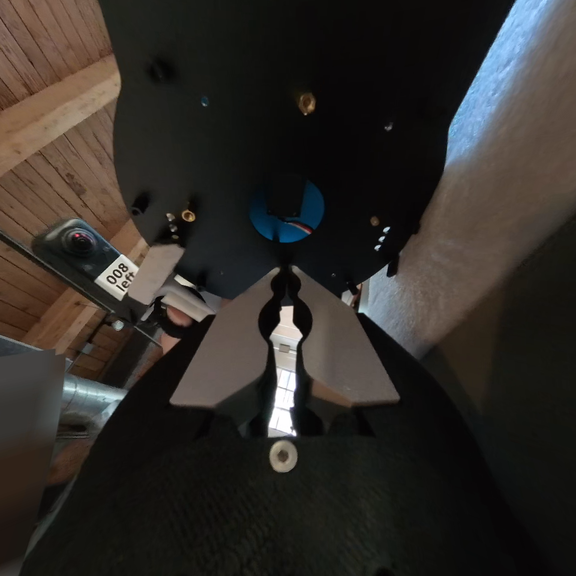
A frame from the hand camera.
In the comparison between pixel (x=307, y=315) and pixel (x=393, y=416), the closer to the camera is pixel (x=393, y=416).
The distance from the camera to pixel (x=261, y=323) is 10 cm.
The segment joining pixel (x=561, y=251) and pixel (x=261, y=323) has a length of 8 cm.
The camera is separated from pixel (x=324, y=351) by 8 cm.
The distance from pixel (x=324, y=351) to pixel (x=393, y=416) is 3 cm.
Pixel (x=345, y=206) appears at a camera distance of 13 cm.
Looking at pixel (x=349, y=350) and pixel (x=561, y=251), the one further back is pixel (x=349, y=350).
